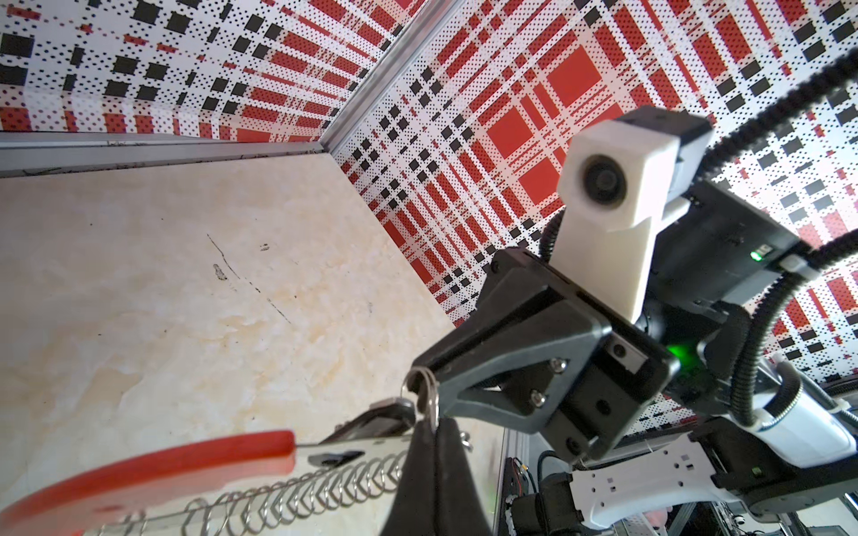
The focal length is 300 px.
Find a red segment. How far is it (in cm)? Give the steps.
Location: (573, 77)
Edges: (562, 62), (586, 91)
Size in the image = sqrt((586 - 562)^2 + (91 - 62)^2) = 38 px
Real size: about 6.7 cm
Distance = focal length * real size / size in the image = 300 * 6.7 / 38 = 52.9 cm
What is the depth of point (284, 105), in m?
0.55
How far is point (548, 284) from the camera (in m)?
0.15
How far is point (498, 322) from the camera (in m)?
0.14
